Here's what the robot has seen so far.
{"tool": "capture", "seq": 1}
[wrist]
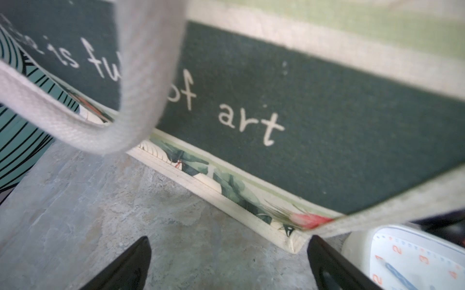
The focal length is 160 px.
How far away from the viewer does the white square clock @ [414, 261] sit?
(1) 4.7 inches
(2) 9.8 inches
1
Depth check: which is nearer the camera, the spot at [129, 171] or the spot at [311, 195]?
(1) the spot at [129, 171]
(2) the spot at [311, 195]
2
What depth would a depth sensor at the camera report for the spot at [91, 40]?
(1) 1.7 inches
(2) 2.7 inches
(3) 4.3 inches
2
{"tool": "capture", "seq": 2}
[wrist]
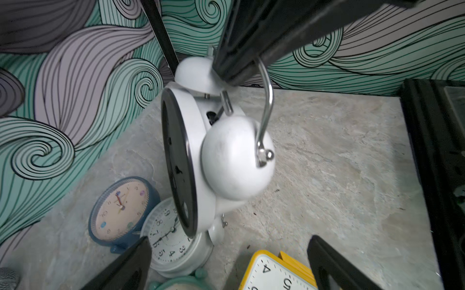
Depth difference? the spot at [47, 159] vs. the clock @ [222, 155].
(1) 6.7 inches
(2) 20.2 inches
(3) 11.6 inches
3
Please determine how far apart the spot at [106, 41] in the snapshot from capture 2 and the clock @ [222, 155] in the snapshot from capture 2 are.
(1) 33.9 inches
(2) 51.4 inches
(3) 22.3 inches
3
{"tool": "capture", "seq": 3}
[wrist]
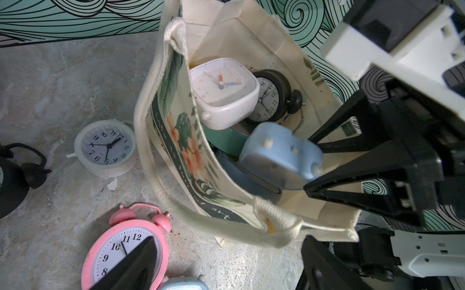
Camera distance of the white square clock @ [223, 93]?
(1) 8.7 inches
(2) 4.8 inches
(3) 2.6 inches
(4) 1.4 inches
1
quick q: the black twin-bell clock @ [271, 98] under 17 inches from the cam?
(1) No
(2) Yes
2
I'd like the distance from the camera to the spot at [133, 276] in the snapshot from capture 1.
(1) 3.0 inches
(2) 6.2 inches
1
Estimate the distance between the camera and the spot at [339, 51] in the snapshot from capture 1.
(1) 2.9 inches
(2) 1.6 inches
2
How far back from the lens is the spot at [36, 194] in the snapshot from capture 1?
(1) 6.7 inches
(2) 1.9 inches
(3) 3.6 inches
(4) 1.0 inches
1
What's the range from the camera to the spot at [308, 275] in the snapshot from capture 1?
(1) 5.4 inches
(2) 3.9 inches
1
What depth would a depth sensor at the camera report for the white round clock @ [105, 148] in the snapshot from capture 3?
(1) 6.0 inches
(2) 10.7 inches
2
